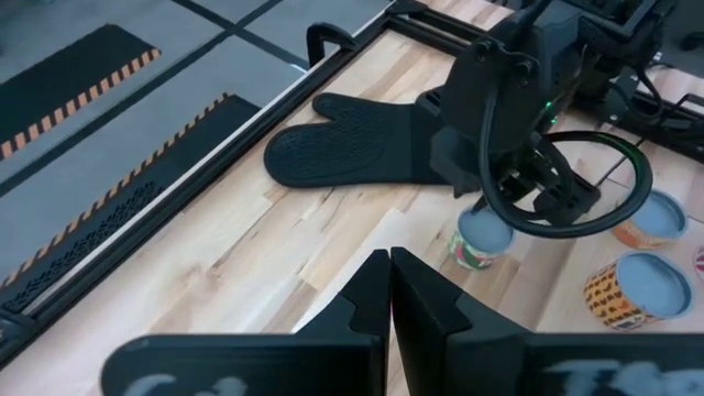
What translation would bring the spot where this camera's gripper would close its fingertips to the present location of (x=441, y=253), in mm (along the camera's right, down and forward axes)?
(99, 46, 341)

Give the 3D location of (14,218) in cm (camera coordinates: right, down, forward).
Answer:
(-147.4, 7.2, 152.5)

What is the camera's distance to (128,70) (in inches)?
77.85

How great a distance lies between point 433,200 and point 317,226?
16.2 cm

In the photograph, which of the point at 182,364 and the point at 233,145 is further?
the point at 233,145

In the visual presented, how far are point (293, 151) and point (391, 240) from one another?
19.4cm

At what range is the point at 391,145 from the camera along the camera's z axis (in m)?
0.518

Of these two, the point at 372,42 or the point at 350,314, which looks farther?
the point at 372,42

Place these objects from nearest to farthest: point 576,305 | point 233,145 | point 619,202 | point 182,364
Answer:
point 182,364, point 576,305, point 619,202, point 233,145

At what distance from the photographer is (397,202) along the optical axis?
49.0 centimetres

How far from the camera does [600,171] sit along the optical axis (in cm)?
51.2

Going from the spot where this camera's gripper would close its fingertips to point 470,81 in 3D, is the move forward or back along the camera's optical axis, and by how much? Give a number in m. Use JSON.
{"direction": "forward", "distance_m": 0.107}

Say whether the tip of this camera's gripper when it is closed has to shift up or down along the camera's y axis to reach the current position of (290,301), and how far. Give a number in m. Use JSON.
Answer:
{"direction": "down", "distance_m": 0.100}

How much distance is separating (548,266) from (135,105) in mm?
2076

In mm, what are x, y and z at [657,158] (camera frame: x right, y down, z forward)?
(444, -63, 519)

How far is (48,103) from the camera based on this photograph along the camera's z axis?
184.9 centimetres

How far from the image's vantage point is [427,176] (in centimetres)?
49.1

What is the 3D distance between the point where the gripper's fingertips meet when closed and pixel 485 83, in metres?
0.151

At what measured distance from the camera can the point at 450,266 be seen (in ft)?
1.448

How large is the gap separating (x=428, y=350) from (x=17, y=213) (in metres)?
2.093

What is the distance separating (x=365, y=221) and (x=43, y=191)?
5.932 ft

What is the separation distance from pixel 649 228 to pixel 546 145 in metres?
0.200

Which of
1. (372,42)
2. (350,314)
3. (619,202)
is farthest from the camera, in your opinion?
(372,42)

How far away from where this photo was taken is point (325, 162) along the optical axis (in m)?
0.508

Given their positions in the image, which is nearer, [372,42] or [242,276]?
[242,276]

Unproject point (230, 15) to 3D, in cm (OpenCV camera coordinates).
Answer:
(-79.9, -118.5, 225.5)

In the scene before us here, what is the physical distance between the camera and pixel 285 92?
0.577 meters
